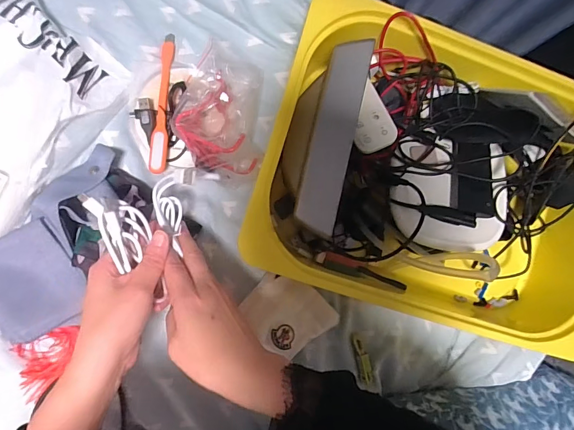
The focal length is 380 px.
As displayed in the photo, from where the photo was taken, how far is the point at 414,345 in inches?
19.18

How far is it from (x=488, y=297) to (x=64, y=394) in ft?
1.638

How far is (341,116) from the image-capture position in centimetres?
37.5

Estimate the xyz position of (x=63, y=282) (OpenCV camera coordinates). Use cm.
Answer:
(-22.8, 6.9, 38.6)

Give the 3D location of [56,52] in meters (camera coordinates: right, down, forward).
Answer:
(-0.242, -0.171, 0.397)

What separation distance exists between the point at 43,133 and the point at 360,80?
335 mm

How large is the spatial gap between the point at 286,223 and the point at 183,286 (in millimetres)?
169

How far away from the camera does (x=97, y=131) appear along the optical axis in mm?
430

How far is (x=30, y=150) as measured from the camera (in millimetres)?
401

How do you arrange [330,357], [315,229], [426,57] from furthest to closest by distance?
[330,357] > [426,57] > [315,229]

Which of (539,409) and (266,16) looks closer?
(266,16)

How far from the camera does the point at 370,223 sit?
0.443 metres

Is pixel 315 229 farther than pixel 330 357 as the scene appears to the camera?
No

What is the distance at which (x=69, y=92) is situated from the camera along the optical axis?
0.399 meters

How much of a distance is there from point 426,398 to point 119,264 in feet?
1.335

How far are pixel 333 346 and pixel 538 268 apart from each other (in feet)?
0.969

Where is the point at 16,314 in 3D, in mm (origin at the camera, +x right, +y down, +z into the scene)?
(-263, 97, 367)

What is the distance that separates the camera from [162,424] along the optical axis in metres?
0.428

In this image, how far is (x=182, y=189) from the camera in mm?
437

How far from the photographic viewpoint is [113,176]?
0.406 meters

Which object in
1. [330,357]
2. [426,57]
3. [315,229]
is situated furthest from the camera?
[330,357]

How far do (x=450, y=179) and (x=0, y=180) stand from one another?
0.494 metres

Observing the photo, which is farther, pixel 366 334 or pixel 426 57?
pixel 366 334
